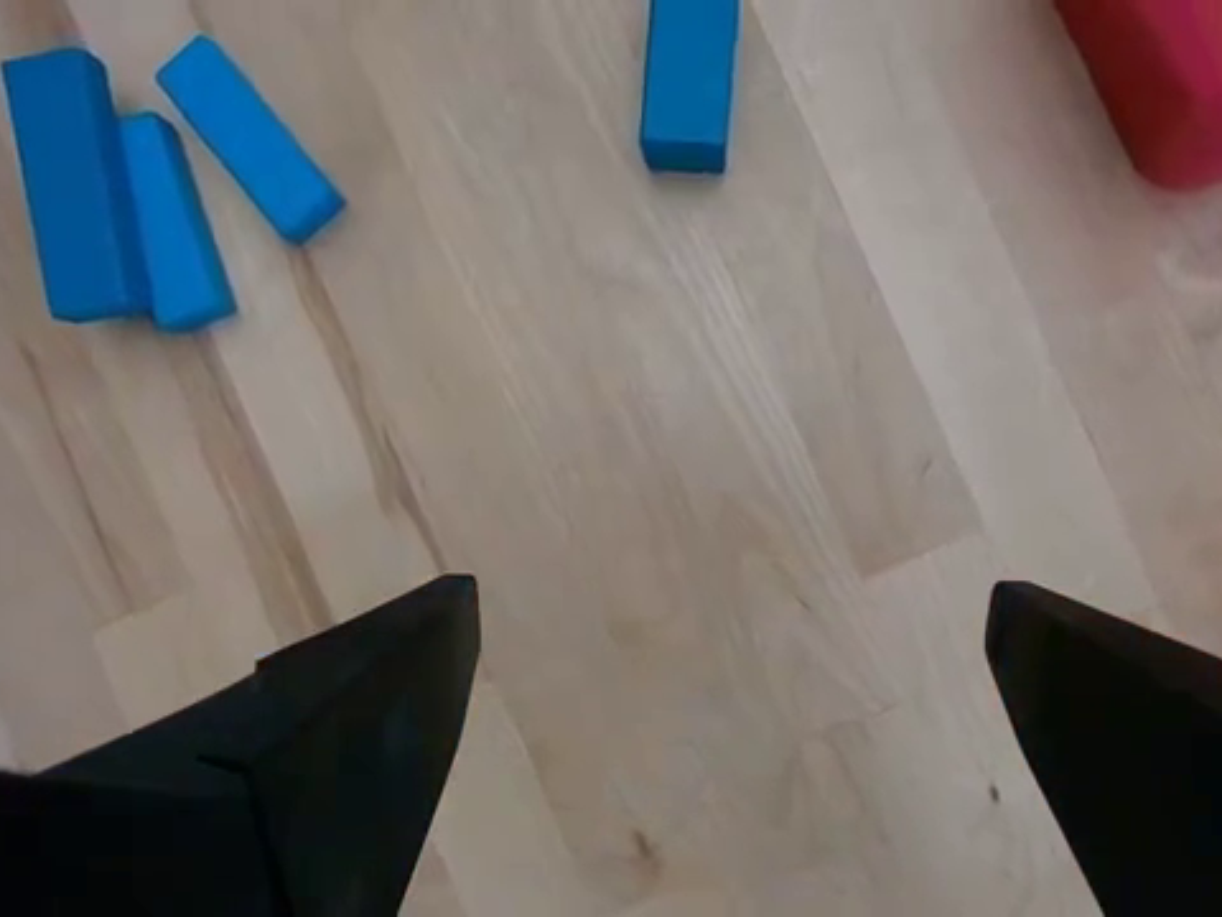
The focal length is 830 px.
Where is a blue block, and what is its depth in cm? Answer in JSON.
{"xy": [217, 100], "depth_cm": 29.4}
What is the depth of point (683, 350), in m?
0.302
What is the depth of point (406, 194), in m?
0.307
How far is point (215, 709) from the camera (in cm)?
6.6
